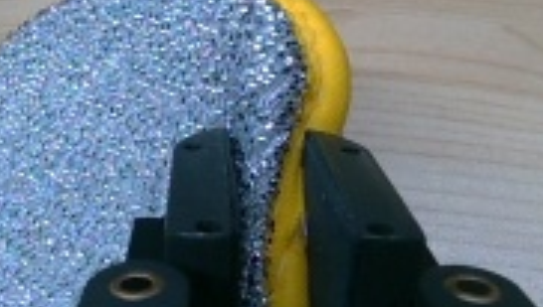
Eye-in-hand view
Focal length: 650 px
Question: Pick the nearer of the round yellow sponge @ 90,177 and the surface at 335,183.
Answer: The surface at 335,183

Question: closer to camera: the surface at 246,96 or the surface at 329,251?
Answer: The surface at 329,251

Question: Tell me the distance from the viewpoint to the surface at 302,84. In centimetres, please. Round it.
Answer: 11 cm

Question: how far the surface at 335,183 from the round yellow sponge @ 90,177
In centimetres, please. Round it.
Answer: 6 cm

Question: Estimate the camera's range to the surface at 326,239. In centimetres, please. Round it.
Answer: 9 cm

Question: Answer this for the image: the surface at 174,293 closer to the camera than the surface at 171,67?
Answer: Yes

